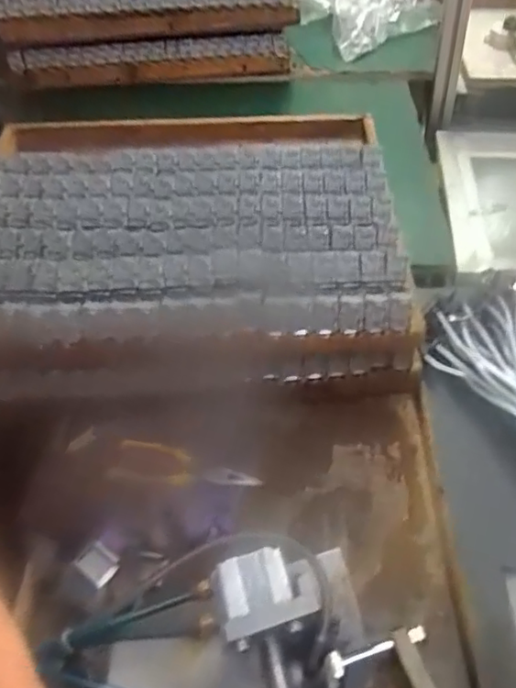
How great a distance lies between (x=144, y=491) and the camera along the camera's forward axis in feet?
1.91

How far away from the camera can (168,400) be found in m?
0.65

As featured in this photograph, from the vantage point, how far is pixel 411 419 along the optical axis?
0.62 meters

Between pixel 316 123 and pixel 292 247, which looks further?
pixel 316 123

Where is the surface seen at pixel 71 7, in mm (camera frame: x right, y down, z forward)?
(-297, -544, 984)

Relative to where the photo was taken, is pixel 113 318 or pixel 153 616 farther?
pixel 113 318

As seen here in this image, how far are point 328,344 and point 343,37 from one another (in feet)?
2.54

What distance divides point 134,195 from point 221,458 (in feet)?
0.98

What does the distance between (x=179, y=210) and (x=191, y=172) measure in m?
0.06

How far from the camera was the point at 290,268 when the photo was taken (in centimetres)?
56.8

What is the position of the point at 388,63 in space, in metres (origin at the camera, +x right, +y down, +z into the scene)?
(0.257, -0.550, 1.118)

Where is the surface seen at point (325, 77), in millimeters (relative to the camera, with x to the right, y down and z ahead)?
(128, -496, 1073)

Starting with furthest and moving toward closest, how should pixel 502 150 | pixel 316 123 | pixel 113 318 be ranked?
pixel 502 150 → pixel 316 123 → pixel 113 318

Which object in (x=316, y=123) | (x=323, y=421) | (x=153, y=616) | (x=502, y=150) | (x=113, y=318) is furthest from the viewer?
(x=502, y=150)

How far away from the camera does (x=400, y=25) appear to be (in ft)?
3.64

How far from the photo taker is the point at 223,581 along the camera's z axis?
0.45 meters

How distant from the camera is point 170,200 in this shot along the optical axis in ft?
2.14

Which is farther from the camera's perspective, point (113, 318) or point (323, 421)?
point (323, 421)

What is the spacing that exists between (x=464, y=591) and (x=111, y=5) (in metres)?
1.00

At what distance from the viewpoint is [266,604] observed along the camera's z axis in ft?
1.42

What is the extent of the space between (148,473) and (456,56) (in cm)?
85.5

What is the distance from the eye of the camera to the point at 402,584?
51.9cm

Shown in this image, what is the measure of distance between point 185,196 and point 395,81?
61.0 centimetres
